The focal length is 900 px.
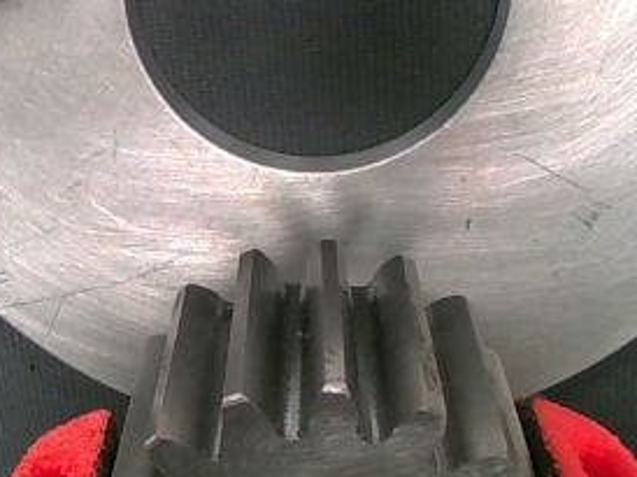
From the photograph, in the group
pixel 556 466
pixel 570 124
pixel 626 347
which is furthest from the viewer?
pixel 626 347

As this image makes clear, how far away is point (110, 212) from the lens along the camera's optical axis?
12.6 centimetres

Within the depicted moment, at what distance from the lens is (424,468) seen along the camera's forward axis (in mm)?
81

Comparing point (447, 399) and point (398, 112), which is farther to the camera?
point (398, 112)

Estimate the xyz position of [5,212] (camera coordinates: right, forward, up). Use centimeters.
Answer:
(-4.5, 12.5, 0.4)

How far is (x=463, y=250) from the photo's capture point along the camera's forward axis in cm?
12.7

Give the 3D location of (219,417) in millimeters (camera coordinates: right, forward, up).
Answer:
(-9, 85, -17)

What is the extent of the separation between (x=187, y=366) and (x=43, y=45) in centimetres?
5.2

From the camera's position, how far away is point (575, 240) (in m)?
0.13

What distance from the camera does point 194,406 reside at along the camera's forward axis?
85 millimetres

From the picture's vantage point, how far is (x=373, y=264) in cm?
12.8

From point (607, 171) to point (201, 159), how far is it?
54mm

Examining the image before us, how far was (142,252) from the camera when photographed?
128 mm

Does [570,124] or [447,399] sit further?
[570,124]

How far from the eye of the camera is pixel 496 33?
0.389 ft

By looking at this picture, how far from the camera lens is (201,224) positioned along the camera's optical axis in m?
0.13

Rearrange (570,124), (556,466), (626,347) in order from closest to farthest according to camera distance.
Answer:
(556,466)
(570,124)
(626,347)

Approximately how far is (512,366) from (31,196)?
2.91 inches

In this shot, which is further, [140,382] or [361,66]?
[361,66]

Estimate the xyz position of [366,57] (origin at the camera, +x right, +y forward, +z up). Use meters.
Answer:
(0.006, 0.123, 0.025)

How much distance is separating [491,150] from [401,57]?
1.8cm

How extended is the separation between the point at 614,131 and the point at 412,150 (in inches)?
1.03
